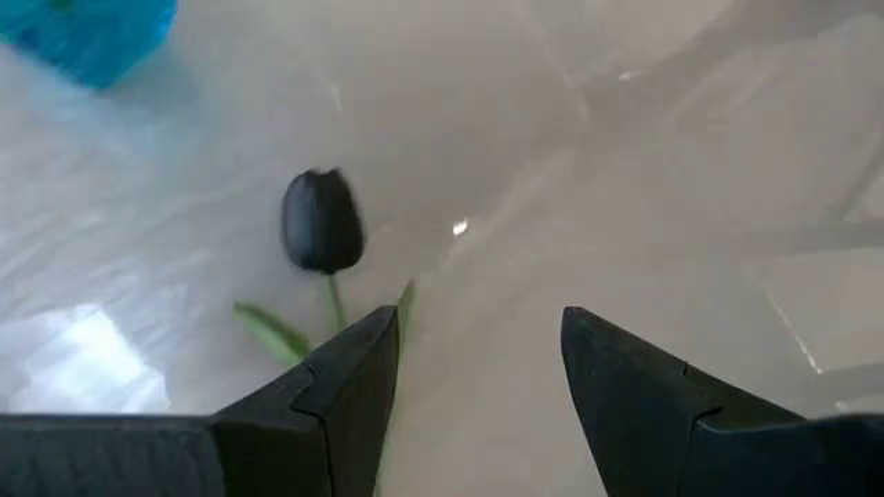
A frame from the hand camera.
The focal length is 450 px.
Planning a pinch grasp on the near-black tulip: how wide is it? Probably around 3.4 cm.
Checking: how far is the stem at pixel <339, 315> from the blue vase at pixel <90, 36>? Roughly 14.1 cm.
